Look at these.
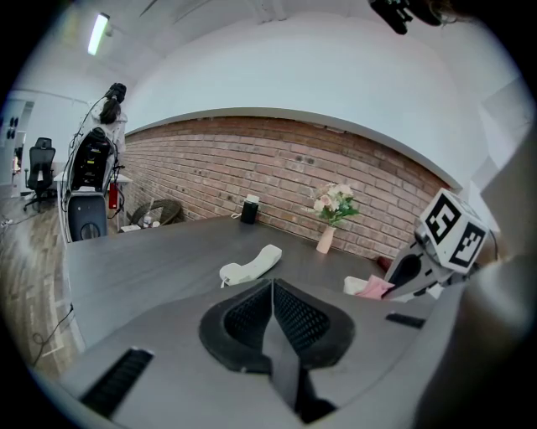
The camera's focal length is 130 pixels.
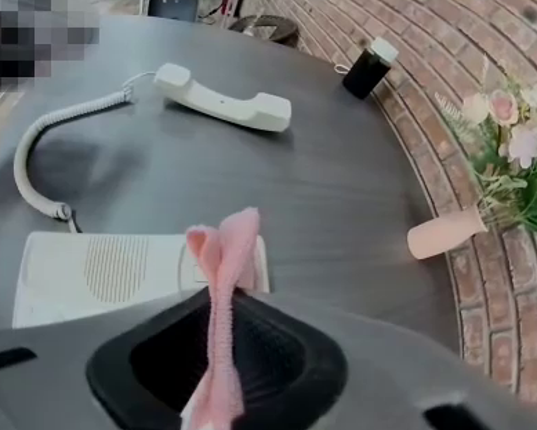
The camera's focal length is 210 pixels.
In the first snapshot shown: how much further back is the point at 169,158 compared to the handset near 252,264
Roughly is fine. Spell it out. seven hundred thirty-two millimetres
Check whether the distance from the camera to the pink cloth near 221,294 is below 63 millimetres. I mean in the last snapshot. no
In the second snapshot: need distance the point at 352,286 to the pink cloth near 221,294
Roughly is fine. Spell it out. two hundred twenty-two millimetres
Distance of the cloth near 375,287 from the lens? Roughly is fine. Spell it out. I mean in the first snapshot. one hundred sixty-four millimetres
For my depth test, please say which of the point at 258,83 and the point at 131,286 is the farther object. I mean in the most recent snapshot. the point at 258,83
